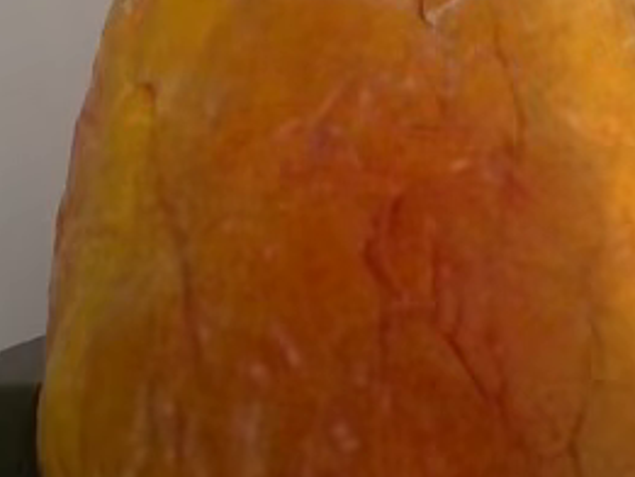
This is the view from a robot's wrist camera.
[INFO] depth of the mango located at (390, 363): 2.2 in
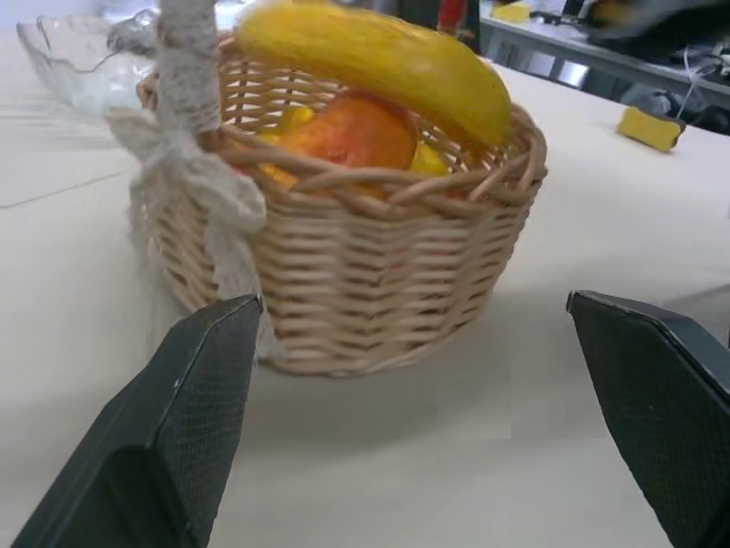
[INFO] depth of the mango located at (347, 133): 8.4 in
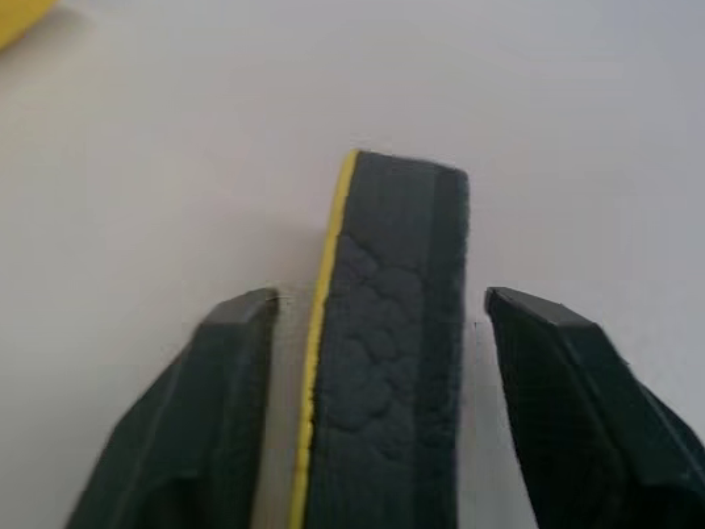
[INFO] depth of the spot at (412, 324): 3.2 in
